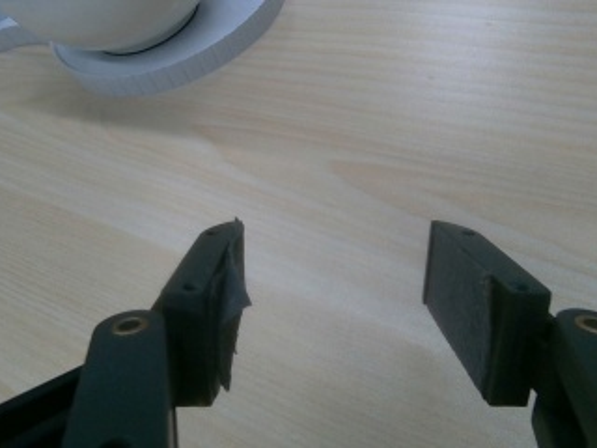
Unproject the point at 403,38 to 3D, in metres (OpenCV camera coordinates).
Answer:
(0.058, -0.102, 0.223)

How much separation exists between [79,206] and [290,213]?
0.118 meters

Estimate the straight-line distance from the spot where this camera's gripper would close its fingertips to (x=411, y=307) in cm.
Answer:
5.8

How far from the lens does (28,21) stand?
0.681 ft

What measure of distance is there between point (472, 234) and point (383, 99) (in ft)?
0.418

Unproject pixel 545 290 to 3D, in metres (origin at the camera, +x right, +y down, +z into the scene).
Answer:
(0.044, 0.012, 0.072)

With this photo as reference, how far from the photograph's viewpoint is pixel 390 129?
0.195 metres

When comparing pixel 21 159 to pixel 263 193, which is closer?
pixel 263 193

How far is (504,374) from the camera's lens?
0.076 m

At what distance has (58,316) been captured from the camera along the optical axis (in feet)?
0.607

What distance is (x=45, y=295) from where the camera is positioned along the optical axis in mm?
192

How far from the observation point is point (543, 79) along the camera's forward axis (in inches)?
7.45

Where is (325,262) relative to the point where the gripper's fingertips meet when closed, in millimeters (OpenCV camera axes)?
(3, 9, 57)

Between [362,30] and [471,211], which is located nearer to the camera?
[471,211]

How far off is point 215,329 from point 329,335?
8.5 cm

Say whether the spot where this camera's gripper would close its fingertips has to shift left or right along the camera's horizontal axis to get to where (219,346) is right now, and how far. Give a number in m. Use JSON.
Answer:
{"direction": "left", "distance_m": 0.024}

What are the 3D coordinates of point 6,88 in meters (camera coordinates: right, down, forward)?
(-0.207, -0.096, 0.285)

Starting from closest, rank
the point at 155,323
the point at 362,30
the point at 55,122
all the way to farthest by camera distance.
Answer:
the point at 155,323 < the point at 362,30 < the point at 55,122

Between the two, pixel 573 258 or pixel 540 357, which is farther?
pixel 573 258

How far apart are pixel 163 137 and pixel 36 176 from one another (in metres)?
0.080

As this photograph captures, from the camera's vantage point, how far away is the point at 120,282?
0.187 metres

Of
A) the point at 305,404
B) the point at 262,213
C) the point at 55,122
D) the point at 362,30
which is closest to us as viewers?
the point at 305,404

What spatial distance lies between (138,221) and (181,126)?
61 millimetres

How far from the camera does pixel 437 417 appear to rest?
0.134 m

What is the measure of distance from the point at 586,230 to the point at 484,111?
0.069 metres

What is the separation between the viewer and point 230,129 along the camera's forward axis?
218mm

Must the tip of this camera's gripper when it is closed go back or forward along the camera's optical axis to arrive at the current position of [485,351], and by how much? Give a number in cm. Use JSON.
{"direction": "back", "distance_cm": 3.5}
